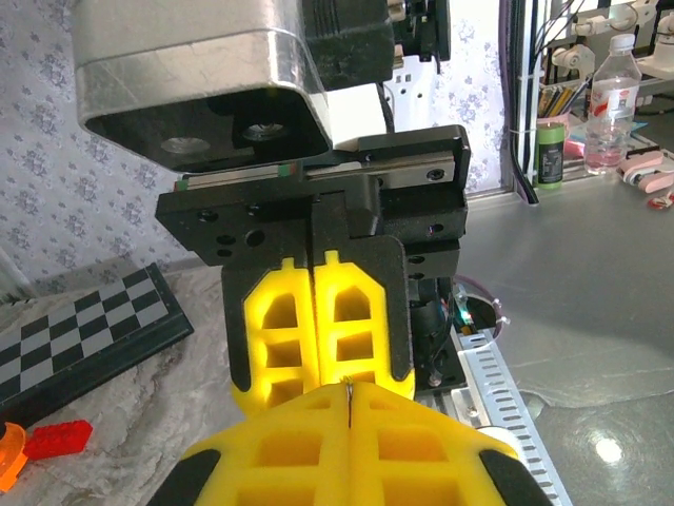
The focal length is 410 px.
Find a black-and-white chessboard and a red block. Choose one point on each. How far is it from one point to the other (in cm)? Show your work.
Black-and-white chessboard: at (74, 348), depth: about 57.4 cm
Red block: at (57, 440), depth: about 48.0 cm
Gap across the image: about 9.6 cm
Depth gap = 57.4 - 48.0 = 9.4 cm
Total distance = sqrt(gap across the image^2 + depth gap^2) = sqrt(9.6^2 + 9.4^2) = 13.4 cm
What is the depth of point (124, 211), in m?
0.775
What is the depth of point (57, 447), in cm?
47.9
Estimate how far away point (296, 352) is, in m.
0.118
